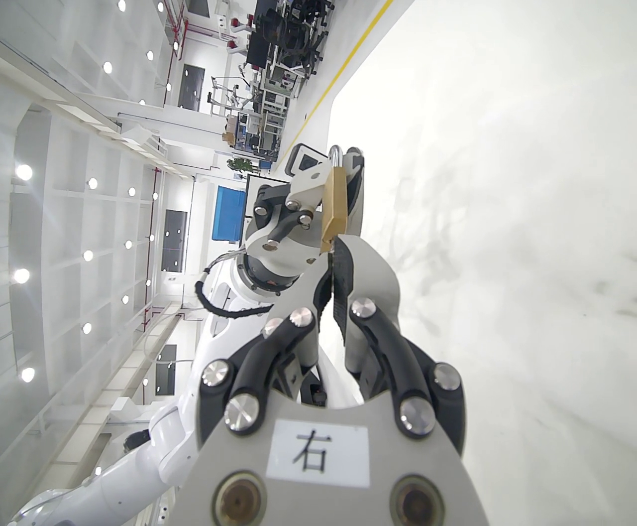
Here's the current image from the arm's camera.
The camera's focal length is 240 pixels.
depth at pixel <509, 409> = 7 inches
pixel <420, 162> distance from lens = 11 inches
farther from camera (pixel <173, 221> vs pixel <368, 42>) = Pixel <173, 221>
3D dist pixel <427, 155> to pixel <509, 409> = 9 inches
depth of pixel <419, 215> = 11 inches
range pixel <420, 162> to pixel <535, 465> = 11 inches
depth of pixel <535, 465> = 6 inches
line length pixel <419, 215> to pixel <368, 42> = 102 inches
